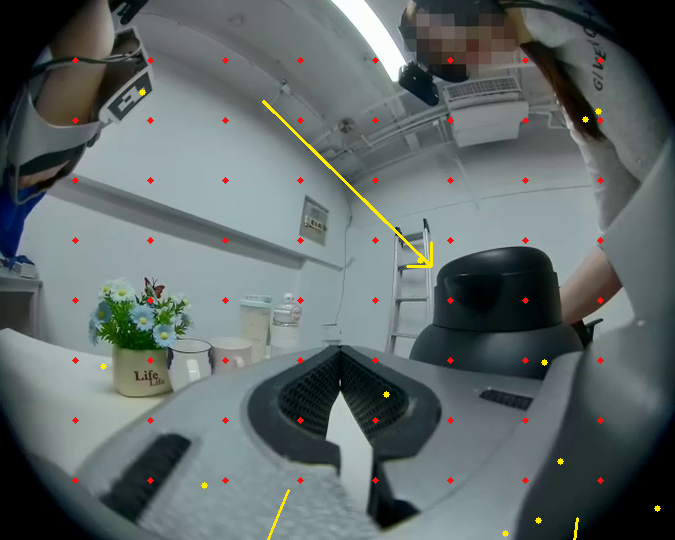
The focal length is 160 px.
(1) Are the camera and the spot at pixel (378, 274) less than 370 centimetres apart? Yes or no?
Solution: yes
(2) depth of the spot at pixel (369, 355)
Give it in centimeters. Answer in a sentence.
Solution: Seen from the camera, the spot at pixel (369, 355) lies at a depth of 9 centimetres.
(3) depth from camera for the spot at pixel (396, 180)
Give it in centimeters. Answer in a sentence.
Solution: The spot at pixel (396, 180) has a depth from the camera of 222 centimetres.
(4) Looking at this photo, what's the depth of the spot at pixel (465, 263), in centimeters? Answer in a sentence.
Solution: The distance from the camera to the spot at pixel (465, 263) is 9 centimetres.
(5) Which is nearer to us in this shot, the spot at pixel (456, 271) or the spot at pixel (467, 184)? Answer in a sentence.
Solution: Between the spot at pixel (456, 271) and the spot at pixel (467, 184), the lens is nearest to the spot at pixel (456, 271).
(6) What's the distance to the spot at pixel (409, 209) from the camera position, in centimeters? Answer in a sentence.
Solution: Measured from the camera, the spot at pixel (409, 209) is 201 centimetres away.
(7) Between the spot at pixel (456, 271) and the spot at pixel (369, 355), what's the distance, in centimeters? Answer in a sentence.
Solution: The distance separating the spot at pixel (456, 271) and the spot at pixel (369, 355) is roughly 8 centimetres.
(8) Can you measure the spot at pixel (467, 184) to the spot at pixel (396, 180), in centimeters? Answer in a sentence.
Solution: The segment joining the spot at pixel (467, 184) and the spot at pixel (396, 180) has a length of 104 centimetres.
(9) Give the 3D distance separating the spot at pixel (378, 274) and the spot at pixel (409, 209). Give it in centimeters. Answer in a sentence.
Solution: The direct distance between the spot at pixel (378, 274) and the spot at pixel (409, 209) works out to 101 centimetres.
